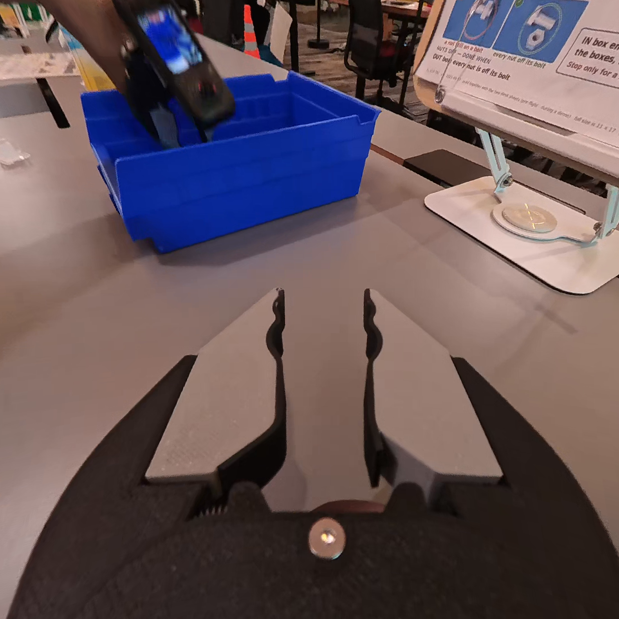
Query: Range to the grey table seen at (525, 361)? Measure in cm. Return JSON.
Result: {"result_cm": 25}
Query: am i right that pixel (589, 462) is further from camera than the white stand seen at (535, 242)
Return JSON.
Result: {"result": false}
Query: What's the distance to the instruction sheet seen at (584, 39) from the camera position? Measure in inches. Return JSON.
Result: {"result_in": 9}
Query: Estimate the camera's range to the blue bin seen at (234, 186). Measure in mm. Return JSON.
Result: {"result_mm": 334}
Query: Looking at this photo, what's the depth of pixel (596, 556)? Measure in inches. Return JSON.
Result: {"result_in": 2}
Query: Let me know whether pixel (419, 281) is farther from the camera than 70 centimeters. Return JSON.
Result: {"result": false}
